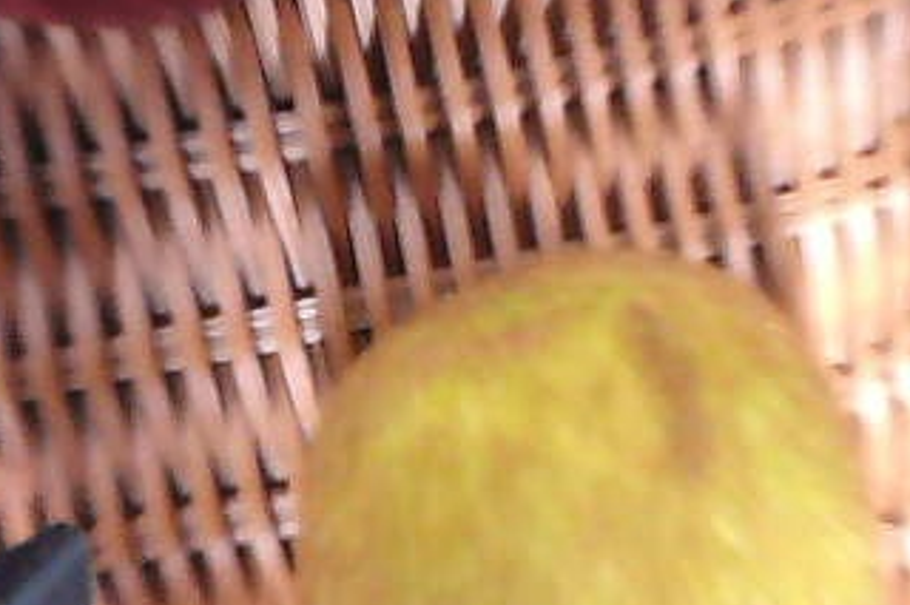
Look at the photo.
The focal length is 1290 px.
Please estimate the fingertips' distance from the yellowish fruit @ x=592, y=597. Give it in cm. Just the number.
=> 1.4
